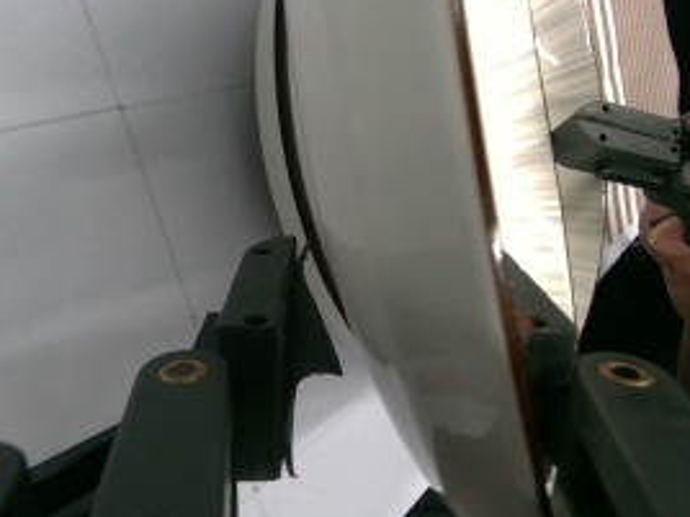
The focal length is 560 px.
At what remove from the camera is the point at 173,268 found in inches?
5.21

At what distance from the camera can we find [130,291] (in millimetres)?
124

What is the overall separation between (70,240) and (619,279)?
355 millimetres

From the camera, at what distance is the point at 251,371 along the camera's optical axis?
0.240ft

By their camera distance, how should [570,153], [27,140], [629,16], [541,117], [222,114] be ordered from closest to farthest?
[27,140] → [222,114] → [570,153] → [541,117] → [629,16]

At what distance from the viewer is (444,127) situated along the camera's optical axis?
0.180ft

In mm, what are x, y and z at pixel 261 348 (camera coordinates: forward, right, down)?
(73, -11, 12)

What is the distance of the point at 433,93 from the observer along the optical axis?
55mm

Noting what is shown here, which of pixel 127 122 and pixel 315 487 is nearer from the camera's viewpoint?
pixel 127 122

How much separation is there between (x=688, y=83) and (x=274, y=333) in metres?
0.553

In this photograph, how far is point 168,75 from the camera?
5.25 inches

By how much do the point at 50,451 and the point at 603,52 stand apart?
0.383 m

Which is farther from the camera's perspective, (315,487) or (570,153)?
(570,153)

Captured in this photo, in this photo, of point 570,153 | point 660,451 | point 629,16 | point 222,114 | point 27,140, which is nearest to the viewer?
point 660,451

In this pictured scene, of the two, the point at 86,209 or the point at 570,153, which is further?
the point at 570,153

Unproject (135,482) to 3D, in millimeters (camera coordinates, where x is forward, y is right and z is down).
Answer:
(50, -19, 21)

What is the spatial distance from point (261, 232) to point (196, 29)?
0.055m

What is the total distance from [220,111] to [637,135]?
0.142 meters

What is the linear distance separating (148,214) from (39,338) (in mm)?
36

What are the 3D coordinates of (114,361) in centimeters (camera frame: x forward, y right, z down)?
(12.0, -5.1, 2.3)

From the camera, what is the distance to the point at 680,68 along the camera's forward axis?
50.2 centimetres

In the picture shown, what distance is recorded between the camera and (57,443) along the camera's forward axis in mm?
110

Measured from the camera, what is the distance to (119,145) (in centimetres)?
12.3
